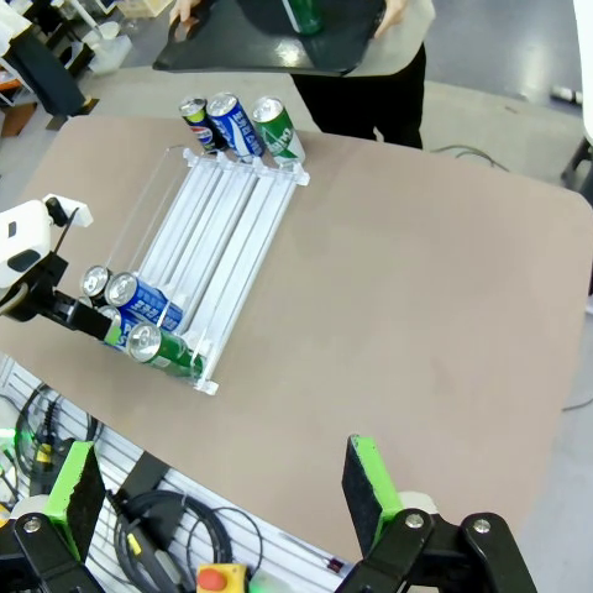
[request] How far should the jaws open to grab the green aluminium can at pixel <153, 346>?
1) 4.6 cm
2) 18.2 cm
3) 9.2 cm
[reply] 1) 4.6 cm
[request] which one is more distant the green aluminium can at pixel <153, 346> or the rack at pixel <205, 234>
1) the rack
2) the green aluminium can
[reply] 1) the rack
